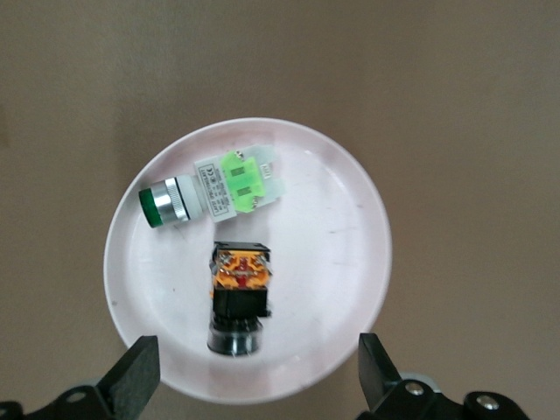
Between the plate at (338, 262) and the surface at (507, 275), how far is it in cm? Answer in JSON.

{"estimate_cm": 16.6}

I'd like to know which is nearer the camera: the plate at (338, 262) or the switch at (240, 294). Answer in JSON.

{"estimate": "switch"}

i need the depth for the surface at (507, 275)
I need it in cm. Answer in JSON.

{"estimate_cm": 29.7}

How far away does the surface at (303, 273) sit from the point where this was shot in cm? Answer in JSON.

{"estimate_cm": 24.2}

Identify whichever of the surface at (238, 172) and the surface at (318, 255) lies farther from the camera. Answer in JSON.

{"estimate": "surface at (318, 255)"}

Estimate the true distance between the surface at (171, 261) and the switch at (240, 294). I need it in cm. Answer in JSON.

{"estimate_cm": 5.0}

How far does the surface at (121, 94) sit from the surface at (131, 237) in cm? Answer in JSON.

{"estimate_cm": 8.5}

